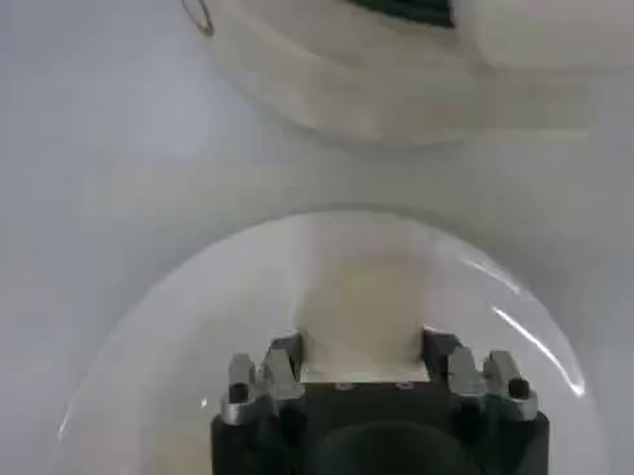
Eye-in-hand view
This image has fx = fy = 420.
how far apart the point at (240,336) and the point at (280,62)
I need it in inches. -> 5.9 in
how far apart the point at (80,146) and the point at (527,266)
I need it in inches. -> 11.6 in
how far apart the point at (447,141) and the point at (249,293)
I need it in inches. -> 5.9 in
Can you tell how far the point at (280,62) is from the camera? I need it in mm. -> 211 mm
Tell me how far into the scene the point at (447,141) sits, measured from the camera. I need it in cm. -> 25.7 cm
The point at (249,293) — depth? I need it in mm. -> 243 mm
